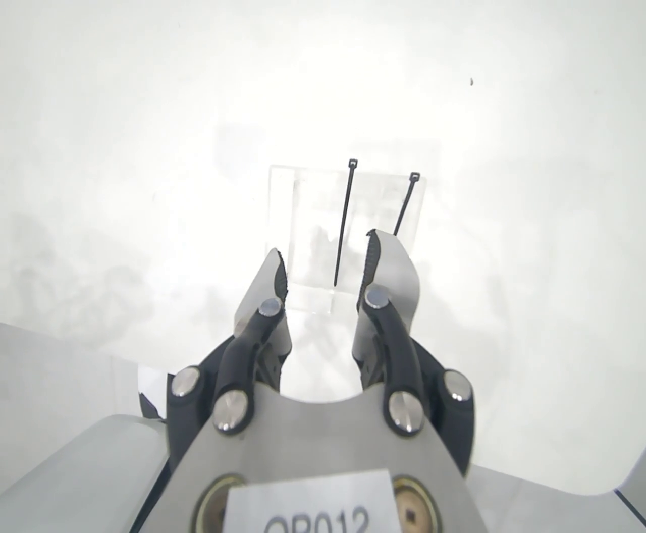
- the spot at pixel (x=393, y=59) distance to camera (inches): 5.9
- farther-by the spot at pixel (x=111, y=190) vs the spot at pixel (x=295, y=103) (inches): 1.6
- range the spot at pixel (x=111, y=190) to the spot at pixel (x=393, y=59) (inches): 10.2
- the spot at pixel (x=446, y=21) distance from viewpoint (inches): 5.5
- the spot at pixel (x=173, y=216) z-depth (inches): 7.9
- the spot at pixel (x=218, y=195) depth (inches): 7.5
